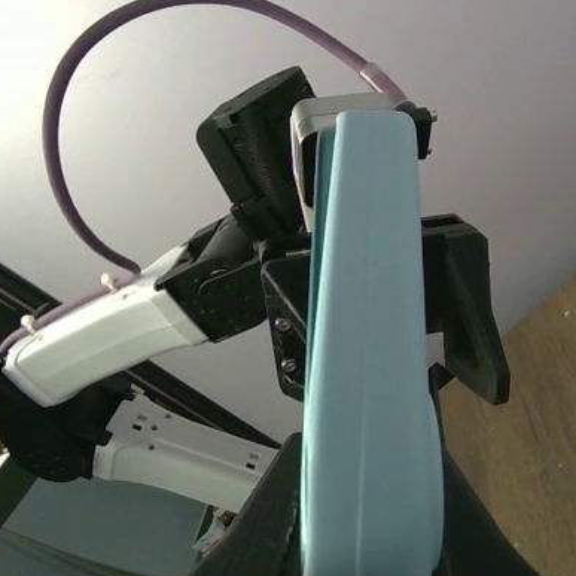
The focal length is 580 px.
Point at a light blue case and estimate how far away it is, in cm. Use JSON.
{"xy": [371, 468], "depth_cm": 5.5}
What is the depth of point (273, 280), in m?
0.243
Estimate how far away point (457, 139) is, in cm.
69.1
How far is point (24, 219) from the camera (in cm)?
75.1
